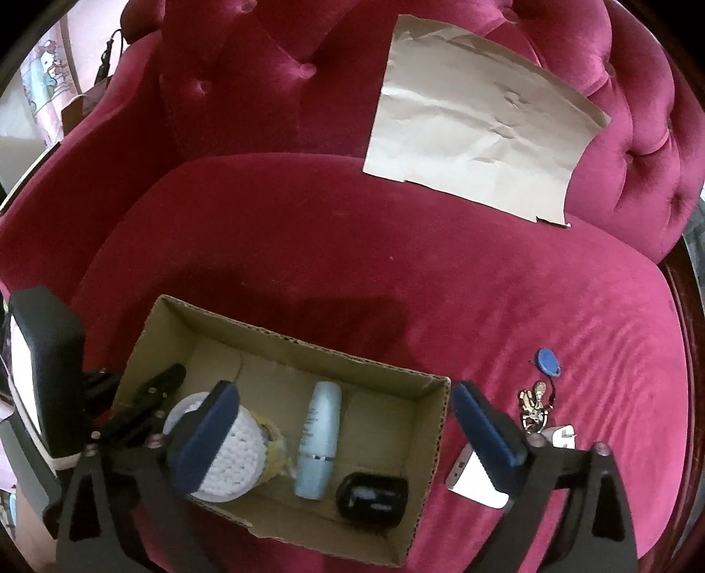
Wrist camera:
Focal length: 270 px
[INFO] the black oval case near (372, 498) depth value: 0.137 m.
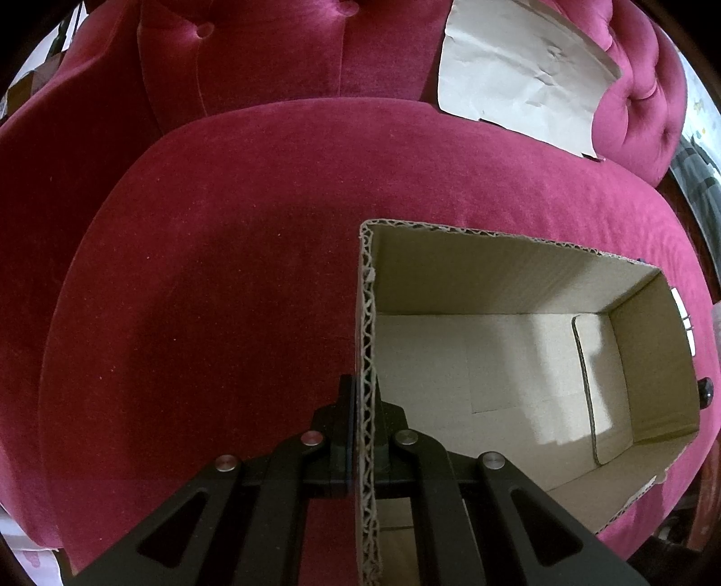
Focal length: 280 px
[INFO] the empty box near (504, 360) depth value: 0.138 m.
